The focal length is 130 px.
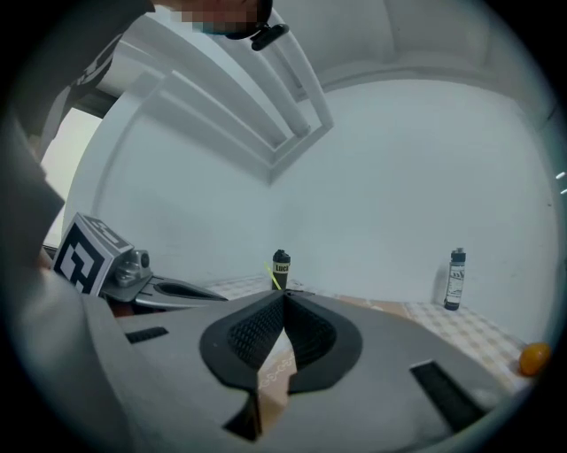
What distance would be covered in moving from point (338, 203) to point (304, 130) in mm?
661

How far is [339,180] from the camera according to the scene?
0.753 meters

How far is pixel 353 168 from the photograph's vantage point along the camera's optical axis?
71.7 cm

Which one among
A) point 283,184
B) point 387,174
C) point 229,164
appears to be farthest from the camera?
point 283,184

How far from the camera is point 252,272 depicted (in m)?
0.871

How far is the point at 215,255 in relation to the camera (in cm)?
66.2

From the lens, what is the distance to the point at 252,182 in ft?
2.953

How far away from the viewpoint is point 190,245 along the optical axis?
21.92 inches

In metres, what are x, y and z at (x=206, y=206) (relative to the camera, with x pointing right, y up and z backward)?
(-0.404, 0.090, -0.634)

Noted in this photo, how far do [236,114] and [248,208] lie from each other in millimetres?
684

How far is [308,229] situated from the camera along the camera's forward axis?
2.638ft

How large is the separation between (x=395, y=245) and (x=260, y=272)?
2.791ft

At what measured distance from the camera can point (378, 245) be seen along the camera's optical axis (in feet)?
1.920

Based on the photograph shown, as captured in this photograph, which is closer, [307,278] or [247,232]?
[307,278]

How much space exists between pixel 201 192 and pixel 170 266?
1.263 ft

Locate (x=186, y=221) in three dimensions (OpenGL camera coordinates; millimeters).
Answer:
(-460, 11, -545)
